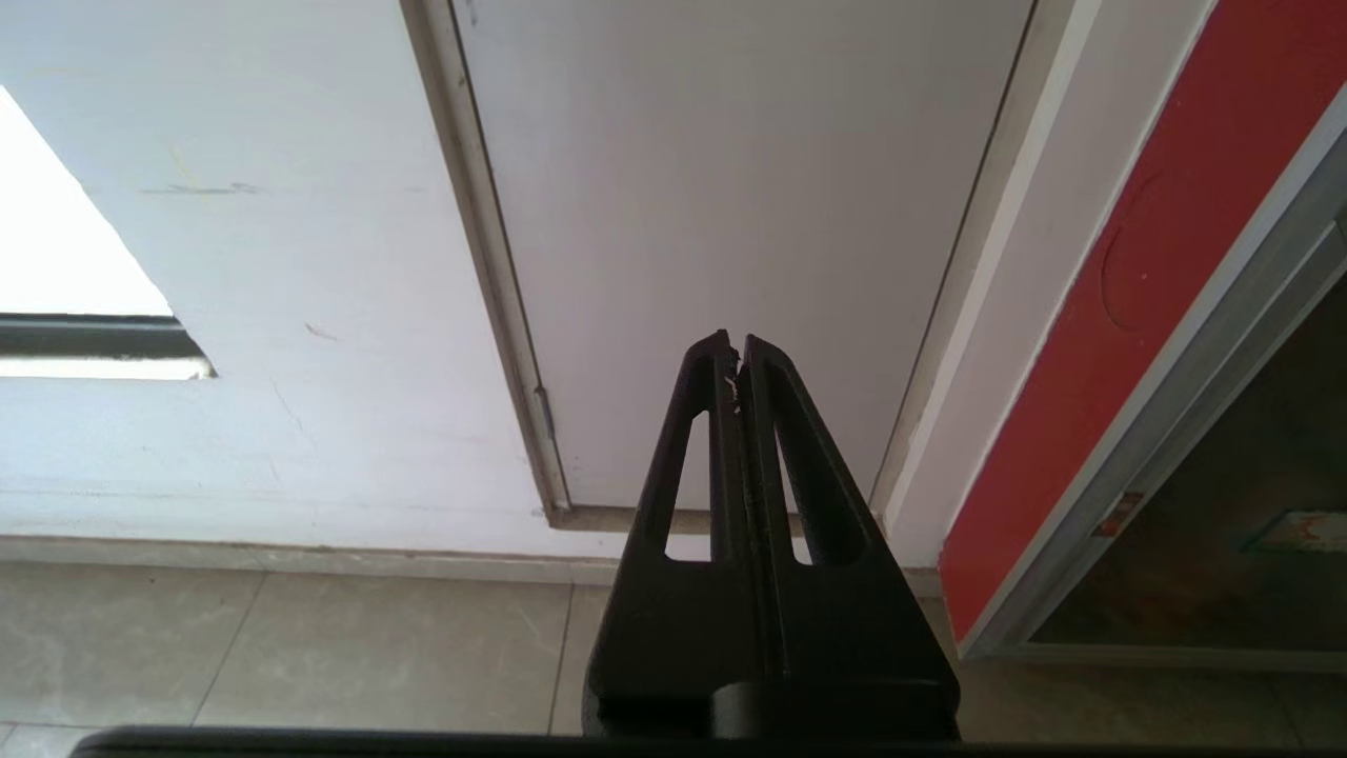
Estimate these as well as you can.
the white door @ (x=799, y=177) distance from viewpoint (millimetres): 717
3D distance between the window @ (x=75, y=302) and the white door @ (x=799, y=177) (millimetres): 1007
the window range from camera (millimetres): 959
